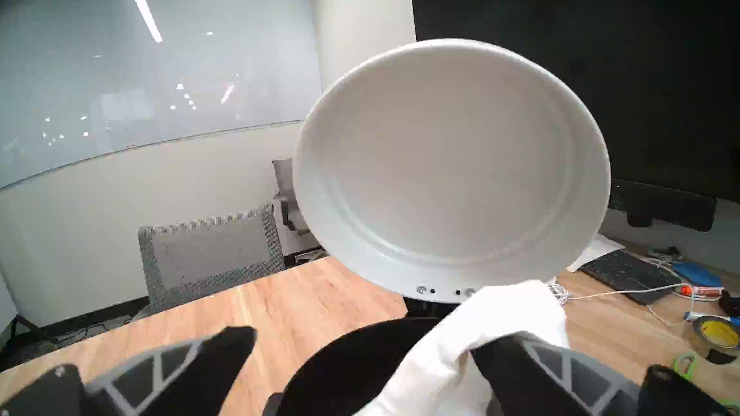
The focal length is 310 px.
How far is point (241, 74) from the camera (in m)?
2.183
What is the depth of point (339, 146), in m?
0.177
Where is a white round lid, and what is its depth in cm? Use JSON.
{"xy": [452, 169], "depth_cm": 18.6}
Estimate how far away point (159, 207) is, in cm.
218.4
